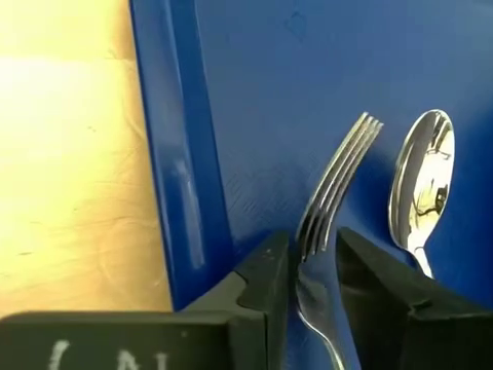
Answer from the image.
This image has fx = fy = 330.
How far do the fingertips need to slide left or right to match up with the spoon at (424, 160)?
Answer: Right: 4.3 centimeters.
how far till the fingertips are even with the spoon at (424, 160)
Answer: About 2.1 centimeters.
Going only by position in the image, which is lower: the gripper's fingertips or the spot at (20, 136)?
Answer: The gripper's fingertips.
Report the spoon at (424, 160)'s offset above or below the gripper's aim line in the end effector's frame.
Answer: Up: 2.3 centimeters.
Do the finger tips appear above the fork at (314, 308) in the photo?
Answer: Yes.
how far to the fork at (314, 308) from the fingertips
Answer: About 2.3 centimeters.
